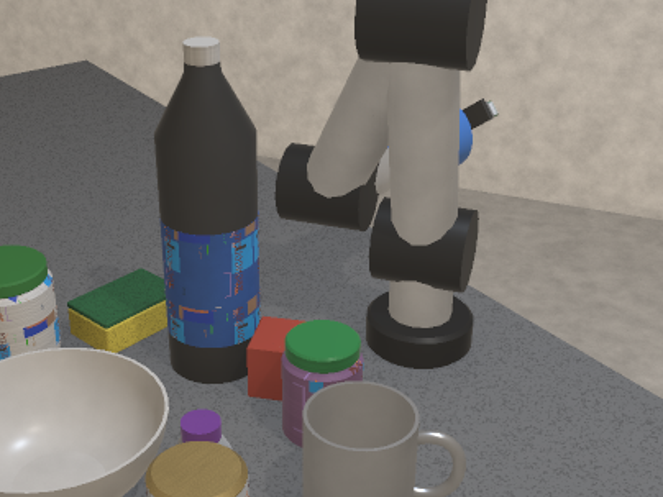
Guess how far the bowl at pixel column 48, row 433 is from the lens.
about 84.6 cm
Along the viewing direction, how far away is the sponge at pixel column 120, row 312?
about 97.3 cm
Roughly how far is pixel column 125, row 422 from the sponge at pixel column 120, row 312 in the actual scene?
about 16.0 cm
Quick check: how far is the bowl at pixel column 48, row 433 from the bottle at pixel column 209, row 220?
about 22.8 cm
Need to know if pixel column 333, row 478 is further from the camera than pixel column 553, row 456.
no
is pixel column 209, row 355 behind pixel column 419, row 48 depth-wise
yes
